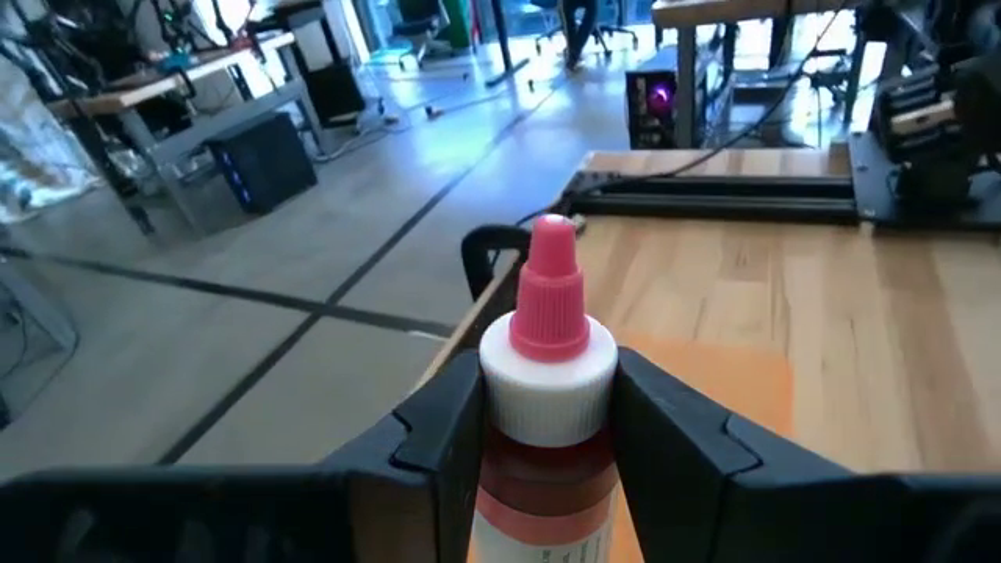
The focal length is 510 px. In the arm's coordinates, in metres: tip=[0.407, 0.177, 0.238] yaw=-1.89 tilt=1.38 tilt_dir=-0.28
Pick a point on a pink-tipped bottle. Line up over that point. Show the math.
Pink-tipped bottle: pixel (548, 346)
Going straight down, the gripper lands at: (550, 375)
Offset right in the image ≈ 0.002 m
Offset up in the image ≈ -0.011 m, ignoring height (the point only appears above the landing spot because of the viewpoint)
Image right, in the arm's axes = (cos(yaw), sin(yaw)) = (cos(-1.89), sin(-1.89)) = (-0.314, -0.949)
Image up, in the arm's axes = (-sin(yaw), cos(yaw)) = (0.949, -0.314)
Move = offset right × image right + offset up × image up = 0.002 × (-0.314, -0.949) + (-0.011) × (0.949, -0.314) = (-0.011, 0.002) m
Goal = tip + move = (0.407, 0.177) + (-0.011, 0.002) = (0.396, 0.179) m
Distance to move = √((-0.011)² + 0.002²) = 0.011 m
Lined up before the move (within 0.02 m)? 0.011 < 0.02, so yes
